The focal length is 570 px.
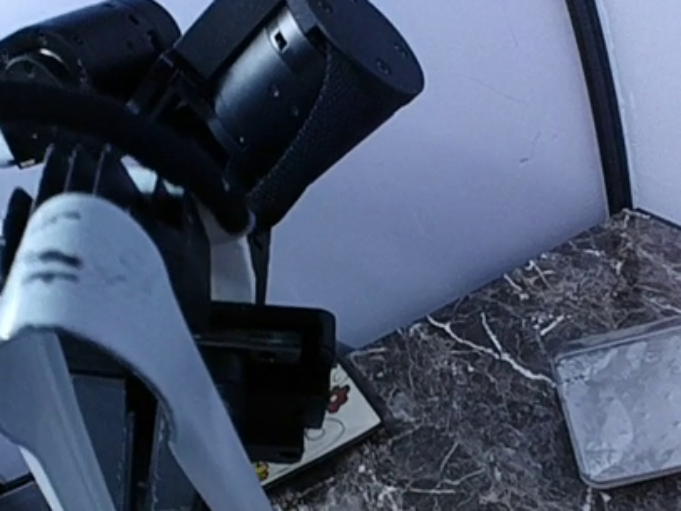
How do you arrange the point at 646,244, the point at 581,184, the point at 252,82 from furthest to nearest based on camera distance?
the point at 581,184 → the point at 646,244 → the point at 252,82

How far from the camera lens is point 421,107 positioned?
683mm

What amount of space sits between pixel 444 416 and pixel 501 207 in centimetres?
32.8

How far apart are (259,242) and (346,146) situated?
0.156 ft

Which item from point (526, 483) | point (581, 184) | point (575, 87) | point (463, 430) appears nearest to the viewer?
point (526, 483)

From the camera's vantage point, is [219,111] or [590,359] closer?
[219,111]

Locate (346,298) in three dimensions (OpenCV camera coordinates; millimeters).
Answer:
(7, 54, 730)

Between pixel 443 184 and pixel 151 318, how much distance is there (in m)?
0.686

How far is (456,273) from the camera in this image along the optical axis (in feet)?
2.517

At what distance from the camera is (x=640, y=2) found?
60.4cm

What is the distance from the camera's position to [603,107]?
74.3 cm

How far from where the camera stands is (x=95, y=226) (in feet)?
0.204

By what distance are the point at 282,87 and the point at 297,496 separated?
441 millimetres

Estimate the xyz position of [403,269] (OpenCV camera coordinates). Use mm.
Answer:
(81, 18, 742)

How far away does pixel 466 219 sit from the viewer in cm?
74.8

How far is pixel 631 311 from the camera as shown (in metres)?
0.580

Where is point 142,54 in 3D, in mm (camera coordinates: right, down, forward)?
(-79, -85, 217)

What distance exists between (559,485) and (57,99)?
1.544 ft

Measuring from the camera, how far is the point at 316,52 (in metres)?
0.168

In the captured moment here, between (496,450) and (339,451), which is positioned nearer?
(496,450)

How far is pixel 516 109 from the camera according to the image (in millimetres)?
722

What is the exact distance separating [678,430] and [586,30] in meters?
0.527

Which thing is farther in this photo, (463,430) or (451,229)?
(451,229)
